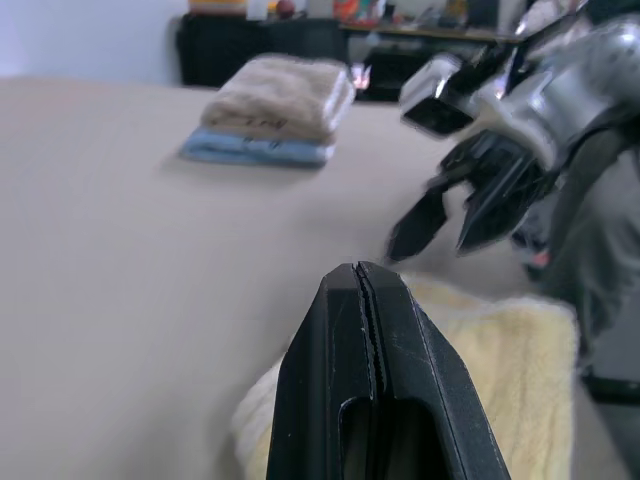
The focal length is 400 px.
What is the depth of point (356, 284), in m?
0.079
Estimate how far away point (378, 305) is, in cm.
7.2
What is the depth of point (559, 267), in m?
0.867
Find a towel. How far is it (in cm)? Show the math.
Pixel: (283, 97)
Edge pixels: (218, 91), (348, 105)
Apparent size = √((348 - 218)² + (105 - 91)²) = 131 px
Real size ≈ 15.1 cm
Distance = focal length · real size / apparent size = 400 · 15.1 / 131 = 46.1 cm
